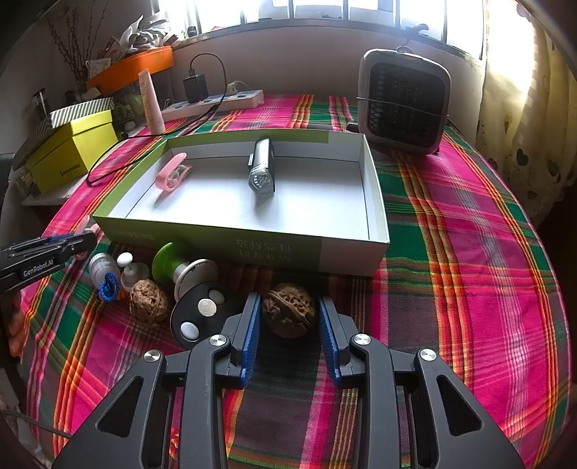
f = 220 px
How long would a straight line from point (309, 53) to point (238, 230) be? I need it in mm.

568 mm

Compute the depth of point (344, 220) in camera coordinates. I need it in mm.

170 mm

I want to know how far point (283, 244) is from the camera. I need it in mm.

126 mm

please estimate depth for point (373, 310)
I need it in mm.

124 mm

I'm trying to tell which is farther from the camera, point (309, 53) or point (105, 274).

point (309, 53)

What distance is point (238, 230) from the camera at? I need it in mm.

122 mm

